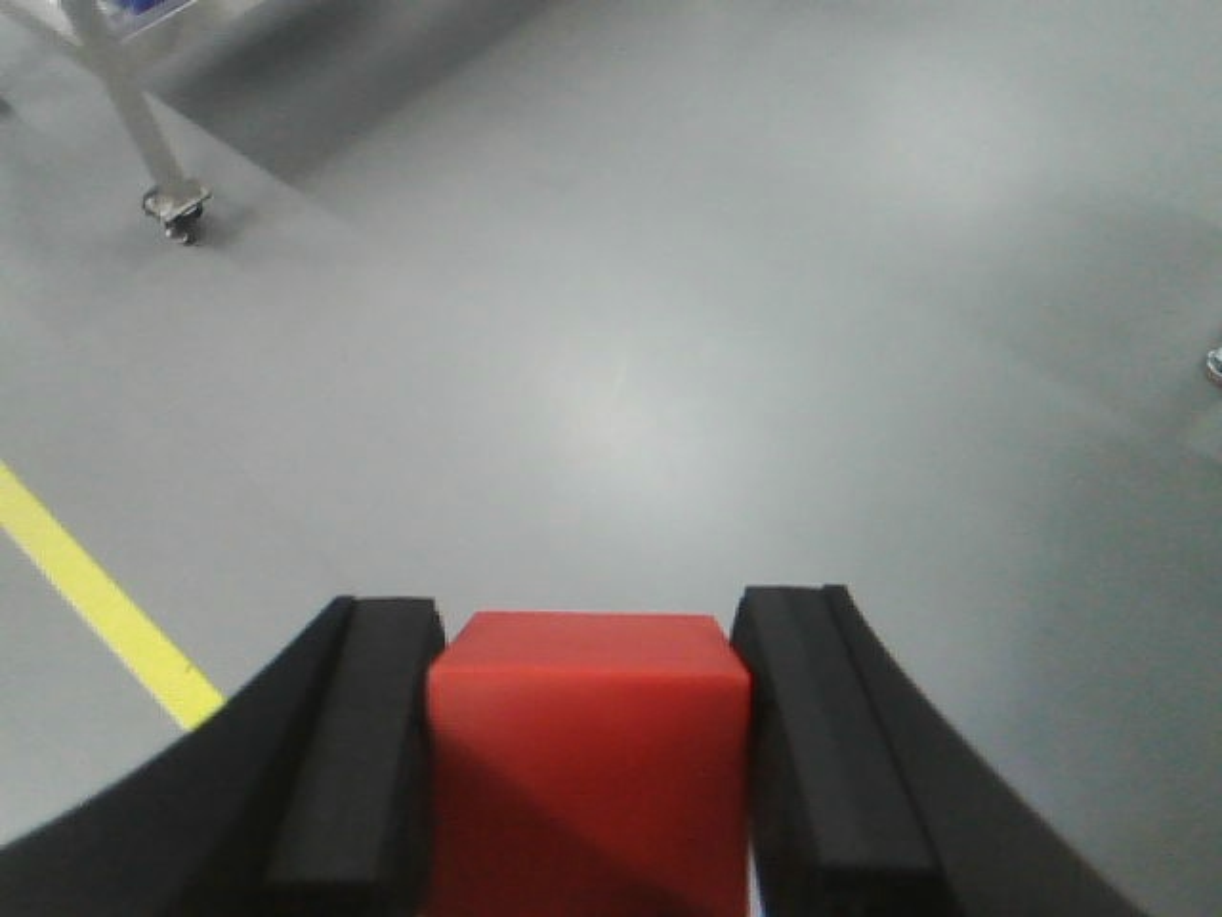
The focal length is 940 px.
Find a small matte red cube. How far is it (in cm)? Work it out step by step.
Position in the image: (592, 730)
Edge pixels: (433, 763), (744, 766)
Size in the image = √((744 − 433)² + (766 − 763)²) = 311 px
Physical size ≈ 3.6 cm
Depth = focal length × physical size / size in the image = 940 × 3.6 / 311 = 10.9 cm
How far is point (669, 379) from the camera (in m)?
1.441
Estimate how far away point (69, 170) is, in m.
1.751
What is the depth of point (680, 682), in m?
0.108
